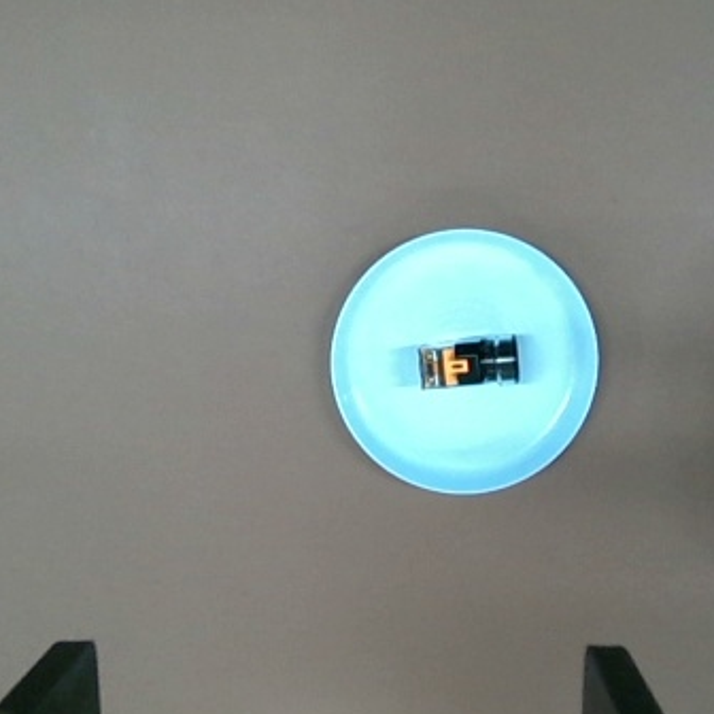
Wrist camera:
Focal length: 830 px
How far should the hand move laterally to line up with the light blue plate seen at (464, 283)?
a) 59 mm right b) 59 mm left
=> a
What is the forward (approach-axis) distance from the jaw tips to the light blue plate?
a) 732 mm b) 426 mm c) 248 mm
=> b
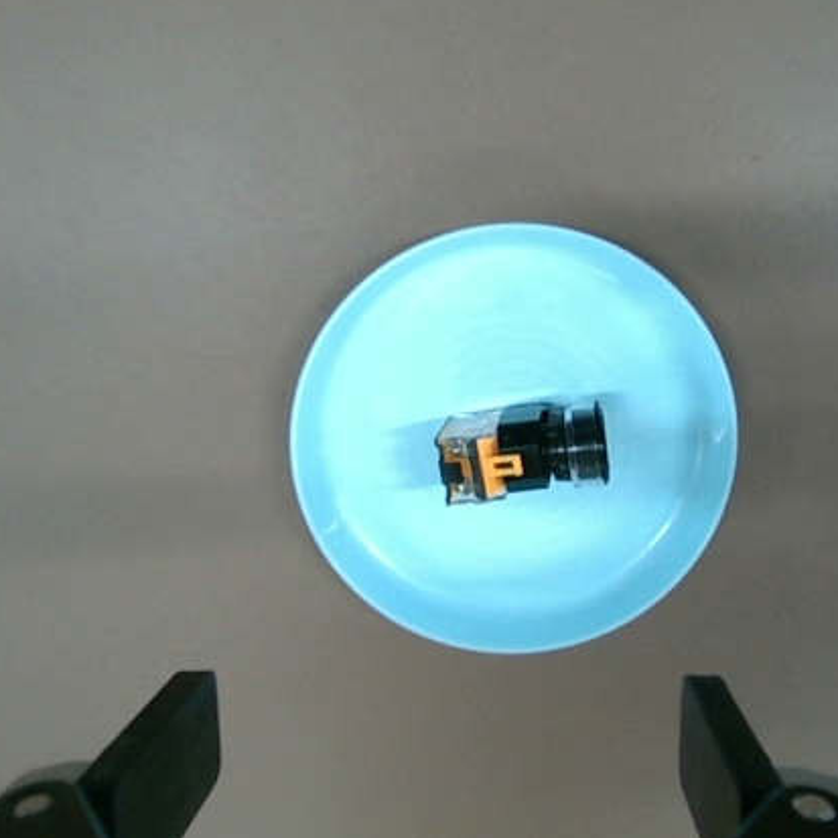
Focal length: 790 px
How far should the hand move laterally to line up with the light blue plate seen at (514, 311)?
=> 16 mm right
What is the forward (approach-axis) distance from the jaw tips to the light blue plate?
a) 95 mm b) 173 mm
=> b
